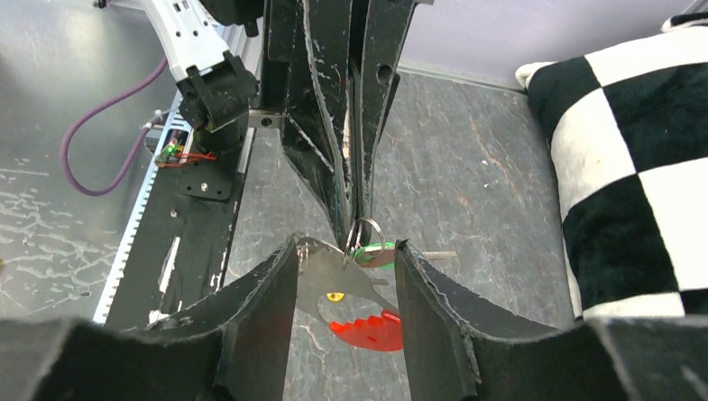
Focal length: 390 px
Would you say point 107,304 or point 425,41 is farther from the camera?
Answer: That's point 425,41.
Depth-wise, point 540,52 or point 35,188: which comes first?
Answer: Closer: point 35,188
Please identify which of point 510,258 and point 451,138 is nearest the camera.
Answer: Point 510,258 is nearer.
